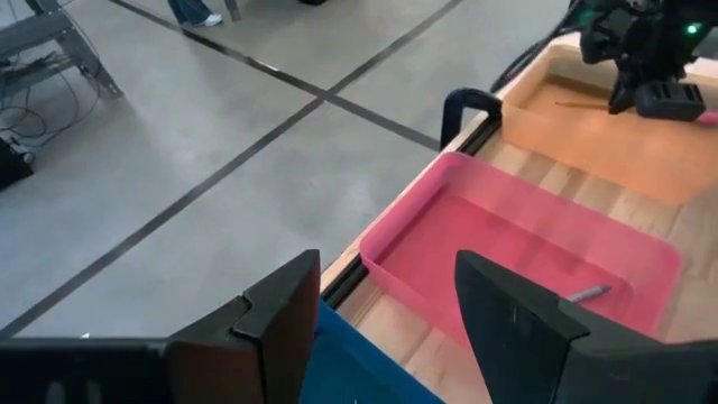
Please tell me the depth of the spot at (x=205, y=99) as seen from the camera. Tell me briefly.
From the lens, the spot at (x=205, y=99) is about 2388 millimetres away.
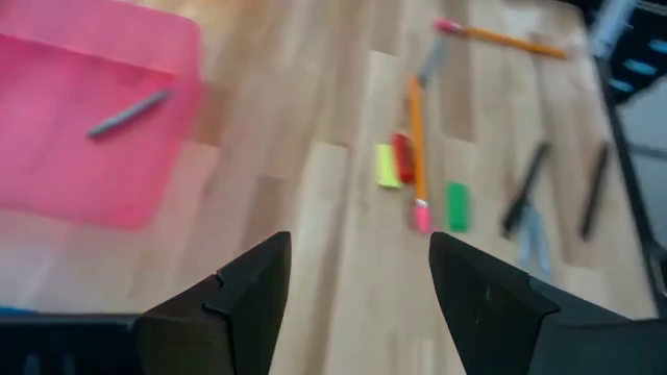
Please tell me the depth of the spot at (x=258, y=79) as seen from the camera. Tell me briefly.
From the lens, the spot at (x=258, y=79) is about 364 millimetres away.
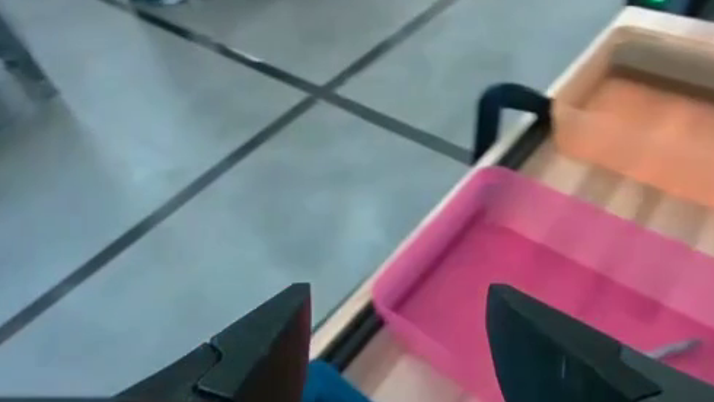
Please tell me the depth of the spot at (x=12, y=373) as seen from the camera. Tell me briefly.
From the lens, the spot at (x=12, y=373) is about 1468 millimetres away.
